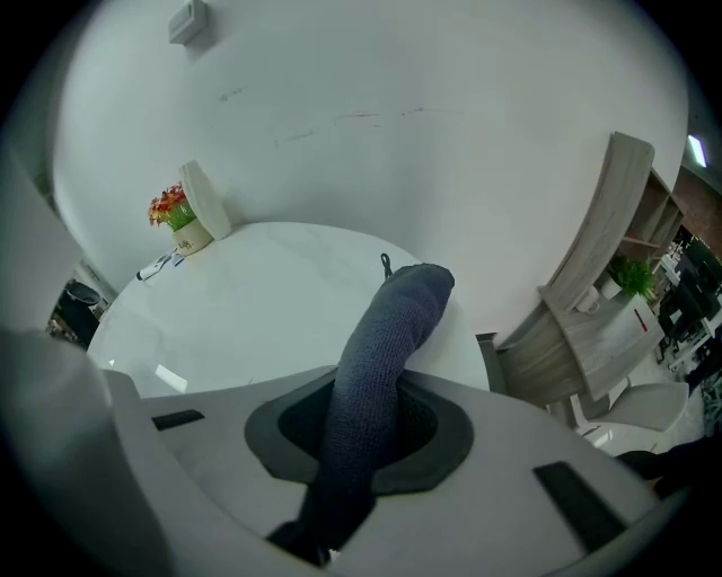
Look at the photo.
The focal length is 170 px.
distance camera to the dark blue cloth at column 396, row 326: 91 millimeters.
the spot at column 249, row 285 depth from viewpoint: 216 millimeters.
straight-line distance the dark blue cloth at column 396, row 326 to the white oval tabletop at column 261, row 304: 171 millimeters.
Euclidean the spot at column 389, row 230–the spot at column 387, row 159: 159 millimeters.
